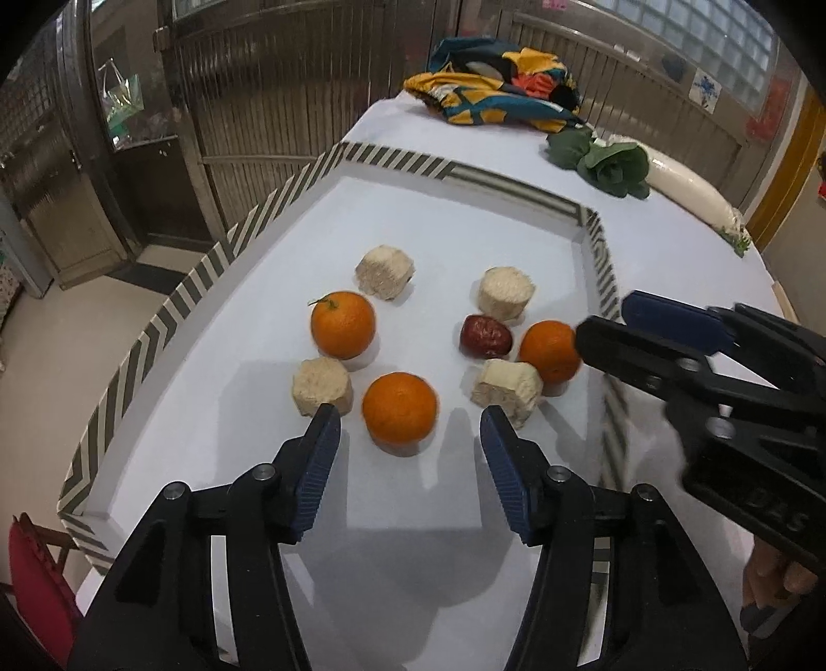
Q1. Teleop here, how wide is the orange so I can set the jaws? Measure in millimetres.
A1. 31 millimeters

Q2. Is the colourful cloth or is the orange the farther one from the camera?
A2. the colourful cloth

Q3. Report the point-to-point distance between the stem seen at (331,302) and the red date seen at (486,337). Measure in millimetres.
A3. 77 millimeters

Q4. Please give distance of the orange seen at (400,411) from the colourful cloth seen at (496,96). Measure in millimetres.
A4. 447 millimeters

